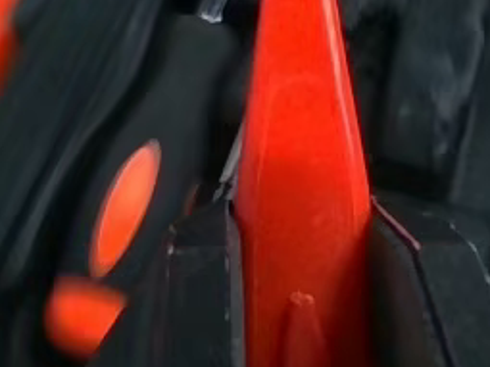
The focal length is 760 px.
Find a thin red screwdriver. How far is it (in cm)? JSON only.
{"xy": [294, 166], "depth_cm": 9.3}
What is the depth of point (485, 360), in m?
0.064
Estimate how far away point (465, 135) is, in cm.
17.1
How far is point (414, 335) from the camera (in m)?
0.070
